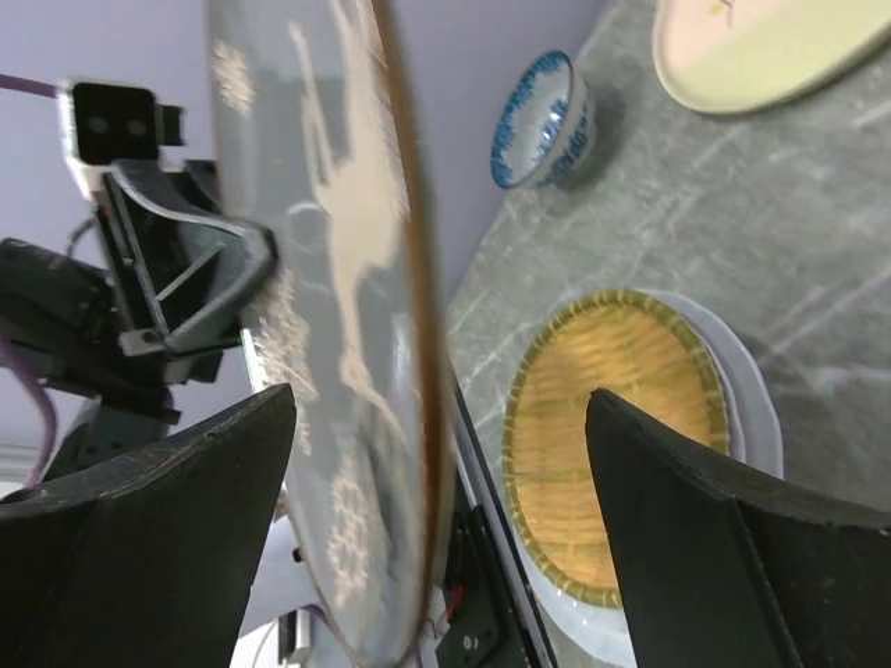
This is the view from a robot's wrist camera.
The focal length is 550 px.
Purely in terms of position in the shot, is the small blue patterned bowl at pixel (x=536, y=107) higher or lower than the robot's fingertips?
In the shot, the small blue patterned bowl at pixel (x=536, y=107) appears higher than the robot's fingertips.

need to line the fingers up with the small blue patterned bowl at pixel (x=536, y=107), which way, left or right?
Right, judging by the image.

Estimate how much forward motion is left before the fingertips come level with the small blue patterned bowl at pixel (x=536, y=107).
0.400 m more.

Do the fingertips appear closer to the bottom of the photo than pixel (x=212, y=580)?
No.

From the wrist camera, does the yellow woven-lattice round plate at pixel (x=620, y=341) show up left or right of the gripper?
Right!

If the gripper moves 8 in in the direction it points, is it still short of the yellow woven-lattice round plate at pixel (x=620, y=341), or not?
No.

